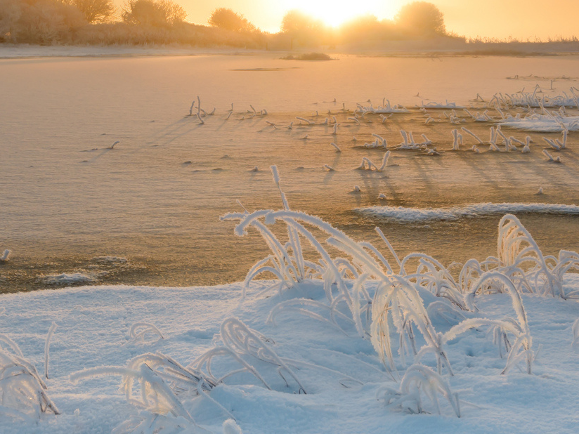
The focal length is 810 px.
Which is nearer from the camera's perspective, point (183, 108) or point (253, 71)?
point (183, 108)

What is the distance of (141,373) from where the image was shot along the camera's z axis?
6.10 feet

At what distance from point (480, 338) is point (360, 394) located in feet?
1.97

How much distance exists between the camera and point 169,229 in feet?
14.2

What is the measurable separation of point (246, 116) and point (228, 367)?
27.1 ft

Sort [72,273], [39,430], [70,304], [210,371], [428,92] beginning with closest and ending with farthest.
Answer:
[39,430], [210,371], [70,304], [72,273], [428,92]

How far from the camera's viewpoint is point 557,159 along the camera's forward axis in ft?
23.2

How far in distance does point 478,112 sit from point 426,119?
1.36m

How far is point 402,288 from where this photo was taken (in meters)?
2.17

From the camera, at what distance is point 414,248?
413 centimetres

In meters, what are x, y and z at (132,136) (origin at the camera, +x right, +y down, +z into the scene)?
(-1.59, -0.82, 8.07)

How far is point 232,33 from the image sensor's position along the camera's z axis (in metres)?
53.6

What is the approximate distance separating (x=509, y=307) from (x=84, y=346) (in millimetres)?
1412

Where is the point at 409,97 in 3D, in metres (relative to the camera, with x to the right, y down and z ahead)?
(1.88, -1.95, 13.61)

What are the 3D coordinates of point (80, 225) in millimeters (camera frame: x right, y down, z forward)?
(-1143, 53, 4331)

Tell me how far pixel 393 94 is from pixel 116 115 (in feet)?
19.4

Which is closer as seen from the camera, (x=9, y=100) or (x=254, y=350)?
(x=254, y=350)

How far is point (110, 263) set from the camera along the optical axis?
3.63m

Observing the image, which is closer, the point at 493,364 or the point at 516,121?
the point at 493,364

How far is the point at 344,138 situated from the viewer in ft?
27.2

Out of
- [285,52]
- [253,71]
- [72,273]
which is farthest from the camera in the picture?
[285,52]

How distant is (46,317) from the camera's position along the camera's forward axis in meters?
2.73

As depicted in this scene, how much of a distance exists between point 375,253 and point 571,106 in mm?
10554
